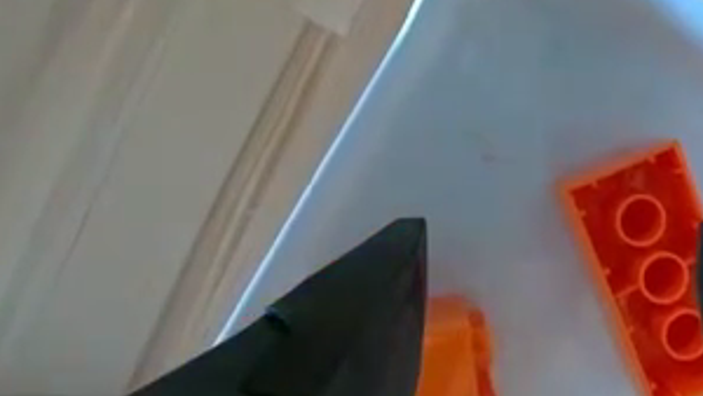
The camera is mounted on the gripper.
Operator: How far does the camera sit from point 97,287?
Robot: 21.9 cm
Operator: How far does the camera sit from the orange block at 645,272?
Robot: 18.6 cm
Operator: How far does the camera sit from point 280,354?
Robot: 7.1 cm
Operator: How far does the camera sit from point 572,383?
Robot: 21.1 cm
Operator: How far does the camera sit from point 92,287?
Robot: 21.9 cm
